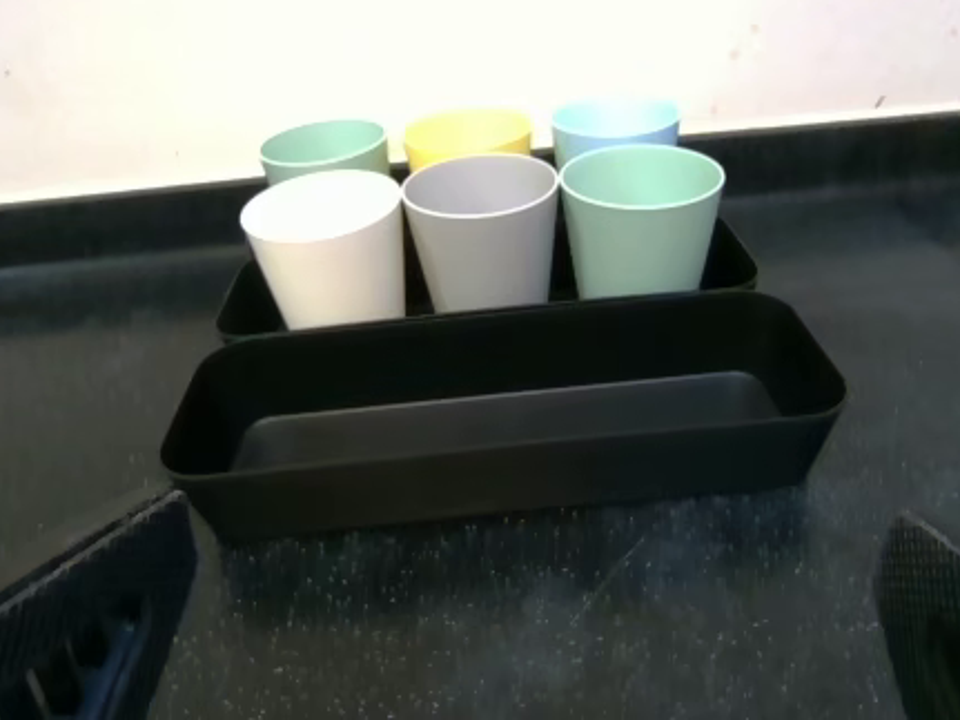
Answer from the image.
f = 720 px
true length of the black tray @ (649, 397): 10.4 inches.
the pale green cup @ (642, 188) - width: 2.7 inches.
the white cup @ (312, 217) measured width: 2.6 inches.
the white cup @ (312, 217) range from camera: 14.6 inches.
